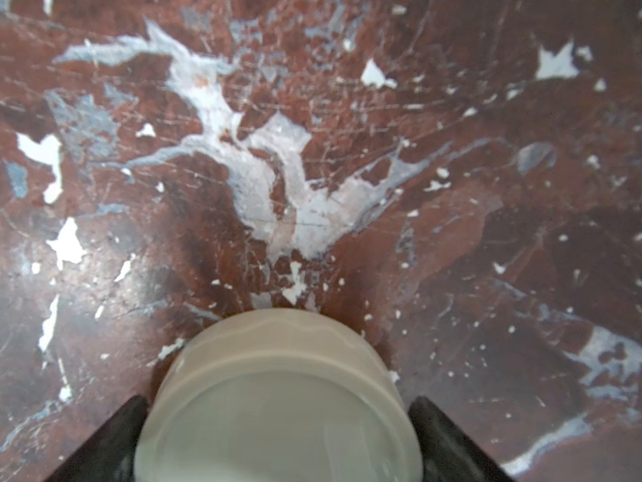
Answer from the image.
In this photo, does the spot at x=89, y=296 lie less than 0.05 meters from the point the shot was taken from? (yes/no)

No.

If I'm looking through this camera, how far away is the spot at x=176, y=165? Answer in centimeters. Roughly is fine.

8 centimeters, roughly.

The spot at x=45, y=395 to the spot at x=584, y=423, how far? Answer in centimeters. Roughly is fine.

Roughly 19 centimeters in a straight line.

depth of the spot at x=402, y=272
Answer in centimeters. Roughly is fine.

The depth is 10 centimeters.

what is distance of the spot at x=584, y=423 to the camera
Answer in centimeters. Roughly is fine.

13 centimeters from the camera.

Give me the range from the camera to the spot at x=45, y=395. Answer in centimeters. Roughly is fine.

Depth: 9 centimeters.

